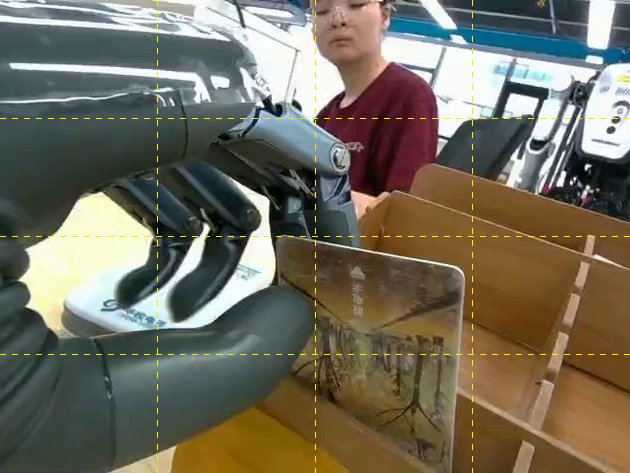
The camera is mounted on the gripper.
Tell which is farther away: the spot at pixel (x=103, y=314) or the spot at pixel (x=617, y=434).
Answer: spot at pixel (x=103, y=314)
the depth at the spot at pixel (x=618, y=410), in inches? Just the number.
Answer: 6.4
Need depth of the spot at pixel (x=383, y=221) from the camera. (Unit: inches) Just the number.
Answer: 8.7
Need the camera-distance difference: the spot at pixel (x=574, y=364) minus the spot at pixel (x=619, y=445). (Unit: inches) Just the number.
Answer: 1.4
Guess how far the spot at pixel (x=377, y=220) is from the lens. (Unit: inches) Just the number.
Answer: 8.6
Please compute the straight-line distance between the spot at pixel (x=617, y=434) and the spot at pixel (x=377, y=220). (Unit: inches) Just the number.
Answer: 5.1
